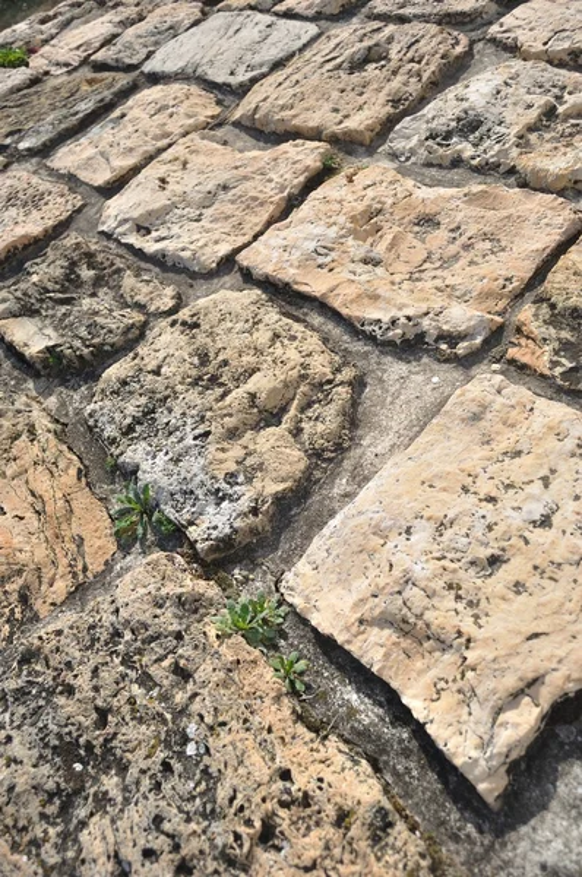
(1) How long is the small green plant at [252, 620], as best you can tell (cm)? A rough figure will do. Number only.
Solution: 6
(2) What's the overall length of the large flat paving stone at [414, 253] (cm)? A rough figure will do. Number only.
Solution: 35
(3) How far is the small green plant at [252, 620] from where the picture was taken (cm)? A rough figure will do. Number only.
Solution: 92
